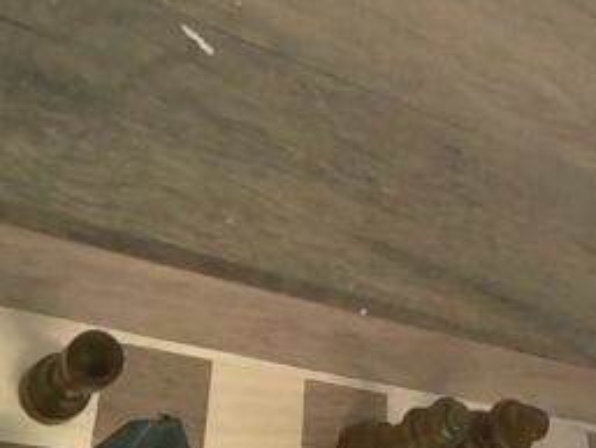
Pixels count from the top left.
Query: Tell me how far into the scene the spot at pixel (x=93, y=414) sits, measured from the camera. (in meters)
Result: Roughly 0.251 meters.
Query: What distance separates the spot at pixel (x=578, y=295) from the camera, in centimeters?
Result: Roughly 40.3 centimeters.
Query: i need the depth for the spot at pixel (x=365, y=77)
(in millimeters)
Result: Roughly 387 millimeters.
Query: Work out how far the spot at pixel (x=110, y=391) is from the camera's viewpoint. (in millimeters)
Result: Roughly 256 millimeters.
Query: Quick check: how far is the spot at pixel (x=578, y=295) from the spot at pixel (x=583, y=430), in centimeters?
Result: Roughly 8.1 centimeters.
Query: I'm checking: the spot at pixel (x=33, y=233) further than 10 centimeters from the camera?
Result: Yes.
